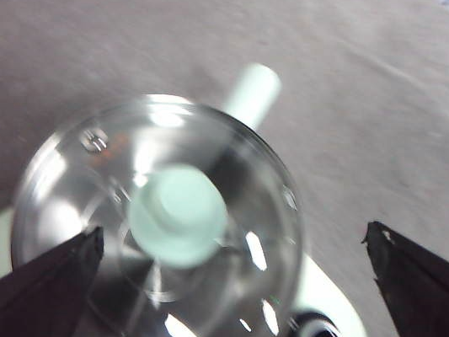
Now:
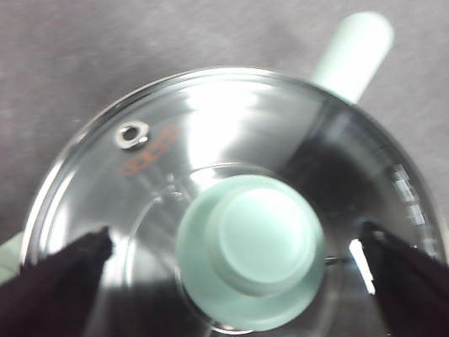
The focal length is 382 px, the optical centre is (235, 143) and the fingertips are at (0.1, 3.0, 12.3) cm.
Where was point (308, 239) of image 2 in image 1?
[216, 203]
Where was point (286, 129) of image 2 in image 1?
[203, 146]
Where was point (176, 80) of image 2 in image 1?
[127, 104]
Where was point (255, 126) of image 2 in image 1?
[181, 143]
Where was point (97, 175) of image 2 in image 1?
[69, 168]
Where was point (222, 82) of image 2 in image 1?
[161, 107]
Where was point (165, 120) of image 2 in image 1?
[119, 131]
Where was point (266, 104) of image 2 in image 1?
[191, 126]
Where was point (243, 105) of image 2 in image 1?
[174, 126]
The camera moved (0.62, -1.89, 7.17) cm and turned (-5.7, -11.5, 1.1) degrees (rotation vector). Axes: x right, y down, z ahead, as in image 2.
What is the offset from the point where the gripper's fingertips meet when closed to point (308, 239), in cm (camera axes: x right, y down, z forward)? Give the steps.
In image 1: (216, 203)
Lens distortion: small
With the camera's turn undone = (216, 203) rotated by (5.7, 11.5, -1.1) degrees = (294, 164)
Parallax in y = 164 − 239 = -75 px
Pixels from centre = 164 − 143 = 21 px
Depth = (focal length × move down − pixels from centre × move ahead) / parallax = (382 × (-1.89) − 21 × 7.17) / (-75) = (-721.98 − 150.57) / (-75) = -872.55 / (-75) = 11.6 cm
Right of the camera = (x − centre x) × depth / focal length = (308 − 235) × 11.6 / 382 = 2.2 cm
Down from the camera = (y − centre y) × depth / focal length = (239 − 143) × 11.6 / 382 = 2.9 cm
From the fingertips = (right, down, depth) − fingertips = (2.2, 2.9, 11.6) − (0.1, 3.0, 12.3) = (2.1, -0.1, -0.7) cm
Between the fingers? maybe
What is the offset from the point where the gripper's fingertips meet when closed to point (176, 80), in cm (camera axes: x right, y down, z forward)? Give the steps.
In image 1: (127, 104)
Lens distortion: small
With the camera's turn undone = (127, 104) rotated by (5.7, 11.5, -1.1) degrees = (204, 68)
Parallax in x = 204 − 176 = 28 px
Pixels from centre = 204 − 235 = -31 px
Depth = (focal length × move right − pixels from centre × move ahead) / parallax = (382 × 0.62 − (-31) × 7.17) / 28 = (236.84 − (-222.27)) / 28 = 459.11 / 28 = 16.4 cm
Right of the camera = (x − centre x) × depth / focal length = (176 − 235) × 16.4 / 382 = -2.5 cm
Down from the camera = (y − centre y) × depth / focal length = (80 − 143) × 16.4 / 382 = -2.7 cm
From the fingertips = (right, down, depth) − fingertips = (-2.5, -2.7, 16.4) − (0.1, 3.0, 12.3) = (-2.6, -5.7, 4.1) cm
Between the fingers? no
